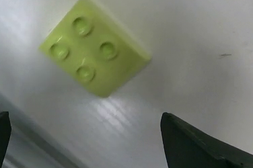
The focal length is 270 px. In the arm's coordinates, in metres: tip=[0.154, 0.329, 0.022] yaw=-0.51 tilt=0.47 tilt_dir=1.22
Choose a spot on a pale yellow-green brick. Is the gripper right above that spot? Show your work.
Pale yellow-green brick: pixel (95, 46)
Spot straight below the gripper: (86, 111)
Error right in the image ~ 0.008 m
Error up in the image ~ 0.046 m
Image right, in the arm's axes = (cos(yaw), sin(yaw)) = (cos(-0.51), sin(-0.51)) = (0.873, -0.488)
Image up, in the arm's axes = (-sin(yaw), cos(yaw)) = (0.488, 0.873)
Move = error right * image right + error up * image up = 0.008 * (0.873, -0.488) + 0.046 * (0.488, 0.873) = (0.029, 0.036) m
Goal = tip + move = (0.154, 0.329) + (0.029, 0.036) = (0.183, 0.365) m
Length of the move = sqrt(0.029**2 + 0.036**2) = 0.046 m
Lined up (within 0.02 m)? 0.046 >= 0.02, so no
